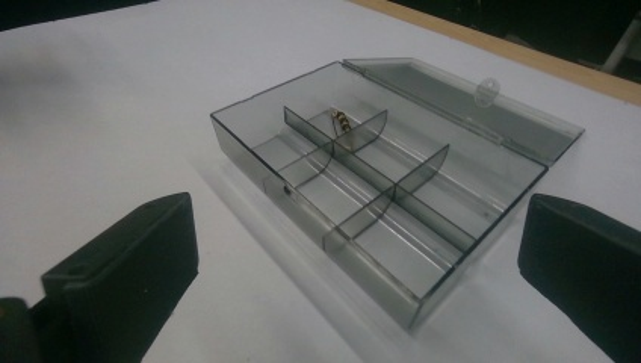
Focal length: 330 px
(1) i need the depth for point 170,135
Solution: around 28.7 cm
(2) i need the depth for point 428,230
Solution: around 20.0 cm
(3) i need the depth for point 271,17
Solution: around 48.6 cm
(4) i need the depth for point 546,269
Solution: around 7.7 cm
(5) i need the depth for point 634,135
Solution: around 28.6 cm
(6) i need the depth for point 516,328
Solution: around 17.1 cm
